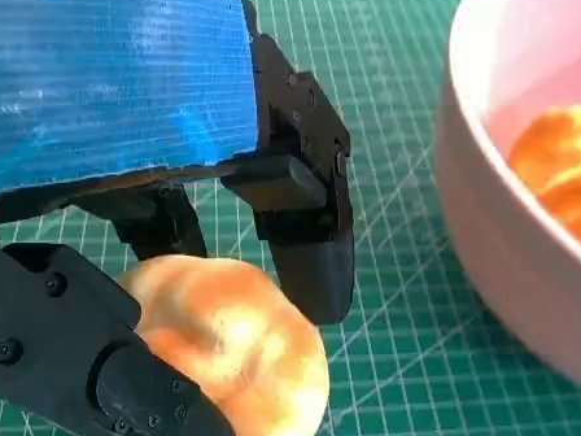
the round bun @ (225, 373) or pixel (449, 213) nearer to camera the round bun @ (225, 373)
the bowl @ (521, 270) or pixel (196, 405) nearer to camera pixel (196, 405)
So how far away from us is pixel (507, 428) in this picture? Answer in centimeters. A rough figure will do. 18 cm
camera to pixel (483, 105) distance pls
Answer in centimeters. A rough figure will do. 20 cm
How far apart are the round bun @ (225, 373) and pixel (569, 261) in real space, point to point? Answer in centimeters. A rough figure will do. 8 cm
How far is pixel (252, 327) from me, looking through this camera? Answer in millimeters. 123 mm
